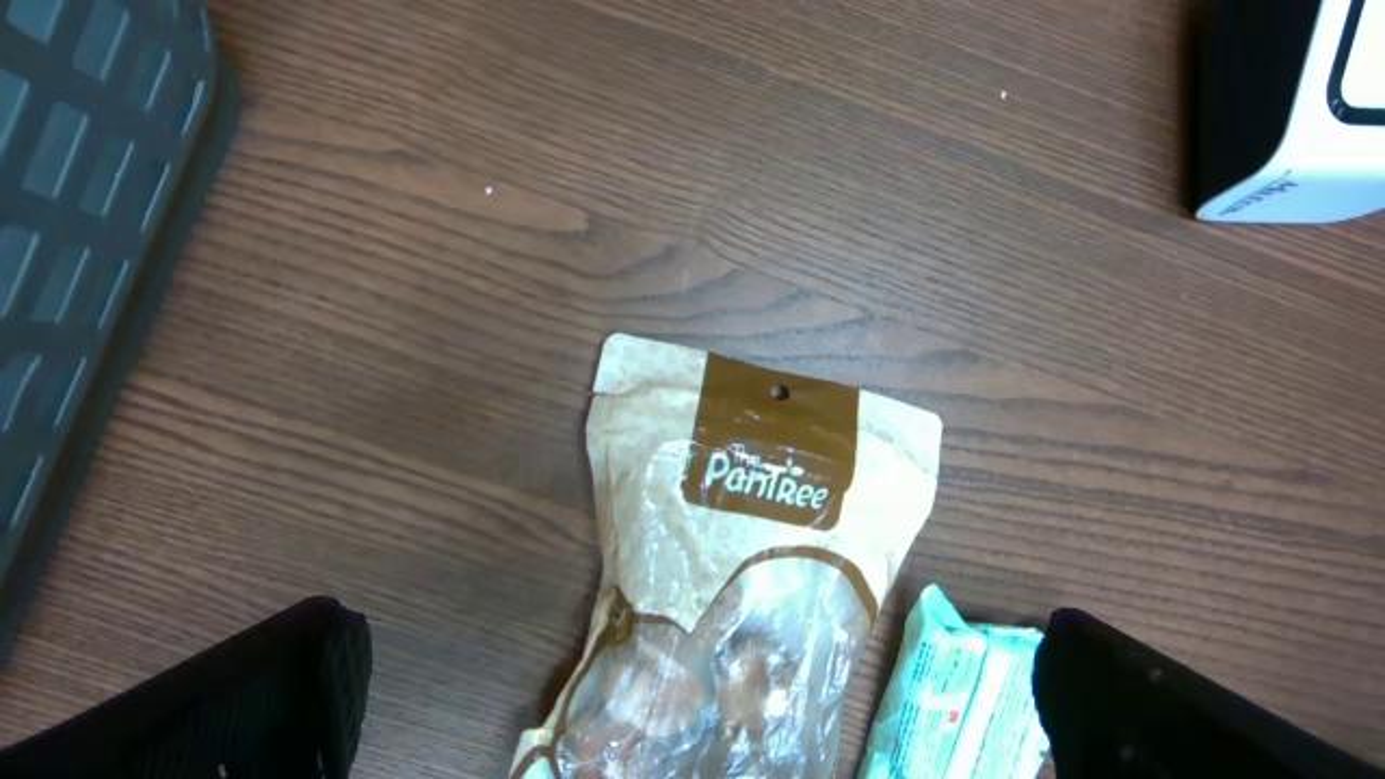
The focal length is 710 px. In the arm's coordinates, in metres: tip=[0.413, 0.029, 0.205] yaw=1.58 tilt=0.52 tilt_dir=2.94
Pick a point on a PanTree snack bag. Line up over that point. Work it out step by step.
PanTree snack bag: at (745, 565)
Spot straight below the gripper: (636, 499)
Gap right in the picture ≈ 0.045 m
Gap up in the picture ≈ -0.027 m
Picture right, in the arm's axes = (cos(yaw), sin(yaw)) = (cos(1.58), sin(1.58)) = (-0.009, 1.000)
Picture up, in the arm's axes = (-sin(yaw), cos(yaw)) = (-1.000, -0.009)
Move = gap right × picture right + gap up × picture up = 0.045 × (-0.009, 1.000) + (-0.027) × (-1.000, -0.009) = (0.027, 0.045) m
Goal = tip + move = (0.413, 0.029) + (0.027, 0.045) = (0.440, 0.074) m
Length of the move = √(0.027² + 0.045²) = 0.052 m
Lined up already (within 0.02 m)? 0.052 ≥ 0.02, so no
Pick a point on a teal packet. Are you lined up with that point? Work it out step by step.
Teal packet: at (966, 682)
Spot straight below the gripper: (636, 499)
Gap right in the picture ≈ 0.136 m
Gap up in the picture ≈ -0.075 m
Picture right, in the arm's axes = (cos(yaw), sin(yaw)) = (cos(1.58), sin(1.58)) = (-0.009, 1.000)
Picture up, in the arm's axes = (-sin(yaw), cos(yaw)) = (-1.000, -0.009)
Move = gap right × picture right + gap up × picture up = 0.136 × (-0.009, 1.000) + (-0.075) × (-1.000, -0.009) = (0.074, 0.137) m
Goal = tip + move = (0.413, 0.029) + (0.074, 0.137) = (0.487, 0.166) m
Length of the move = √(0.074² + 0.137²) = 0.156 m
Lined up (within 0.02 m)? 0.156 ≥ 0.02, so no
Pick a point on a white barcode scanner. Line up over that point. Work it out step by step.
White barcode scanner: at (1299, 109)
Spot straight below the gripper: (636, 499)
Gap right in the picture ≈ 0.254 m
Gap up in the picture ≈ 0.155 m
Picture right, in the arm's axes = (cos(yaw), sin(yaw)) = (cos(1.58), sin(1.58)) = (-0.009, 1.000)
Picture up, in the arm's axes = (-sin(yaw), cos(yaw)) = (-1.000, -0.009)
Move = gap right × picture right + gap up × picture up = 0.254 × (-0.009, 1.000) + 0.155 × (-1.000, -0.009) = (-0.157, 0.253) m
Goal = tip + move = (0.413, 0.029) + (-0.157, 0.253) = (0.256, 0.282) m
Length of the move = √((-0.157)² + 0.253²) = 0.298 m
Lined up already (within 0.02 m)? 0.298 ≥ 0.02, so no
